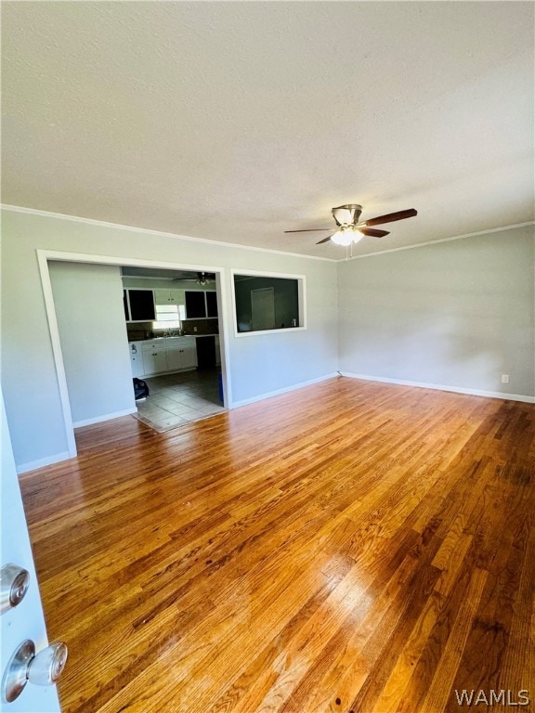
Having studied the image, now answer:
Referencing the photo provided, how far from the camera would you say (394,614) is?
138 centimetres

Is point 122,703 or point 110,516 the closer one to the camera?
point 122,703

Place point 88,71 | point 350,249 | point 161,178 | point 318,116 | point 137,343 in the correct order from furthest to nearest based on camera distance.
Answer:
1. point 137,343
2. point 350,249
3. point 161,178
4. point 318,116
5. point 88,71

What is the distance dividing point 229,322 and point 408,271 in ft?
10.6

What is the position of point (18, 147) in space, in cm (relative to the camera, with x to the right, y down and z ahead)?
(-145, -122, 167)

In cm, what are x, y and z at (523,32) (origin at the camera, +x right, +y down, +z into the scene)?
(101, -128, 113)

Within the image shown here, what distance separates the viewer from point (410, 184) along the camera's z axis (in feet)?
7.91

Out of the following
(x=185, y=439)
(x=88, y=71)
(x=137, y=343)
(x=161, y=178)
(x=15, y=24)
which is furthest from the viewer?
(x=137, y=343)

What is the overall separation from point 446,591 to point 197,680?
1250 millimetres

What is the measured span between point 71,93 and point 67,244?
6.22 feet

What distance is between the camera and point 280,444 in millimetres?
3145

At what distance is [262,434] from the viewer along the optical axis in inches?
135

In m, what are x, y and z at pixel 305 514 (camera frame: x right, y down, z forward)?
(0.27, 1.14, 2.06)

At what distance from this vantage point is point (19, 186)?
7.04 feet

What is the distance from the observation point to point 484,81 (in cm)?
135

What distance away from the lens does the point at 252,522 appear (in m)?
2.01

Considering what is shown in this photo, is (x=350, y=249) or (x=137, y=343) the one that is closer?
(x=350, y=249)

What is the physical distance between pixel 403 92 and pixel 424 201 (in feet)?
5.66

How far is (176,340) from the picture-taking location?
6727mm

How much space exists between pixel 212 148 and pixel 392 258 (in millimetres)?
4220

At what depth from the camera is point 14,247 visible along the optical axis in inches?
102

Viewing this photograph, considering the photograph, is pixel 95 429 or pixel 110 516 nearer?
pixel 110 516

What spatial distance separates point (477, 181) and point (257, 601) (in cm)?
342
